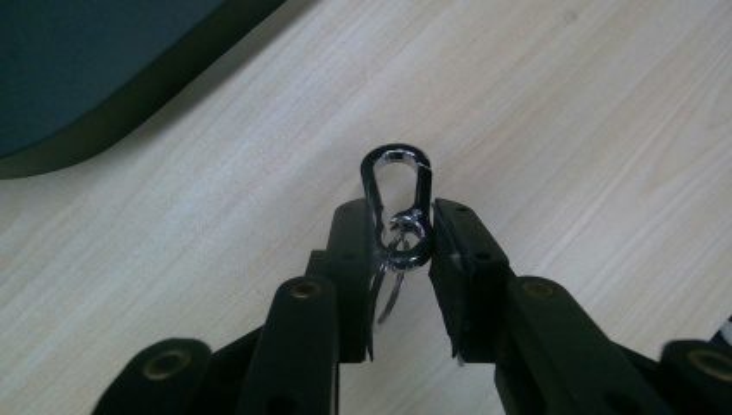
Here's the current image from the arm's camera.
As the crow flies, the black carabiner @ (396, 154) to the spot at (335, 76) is 5.7 cm.
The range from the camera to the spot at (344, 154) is 14.9 cm.
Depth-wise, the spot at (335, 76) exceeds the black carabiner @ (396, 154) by 3.8 cm.
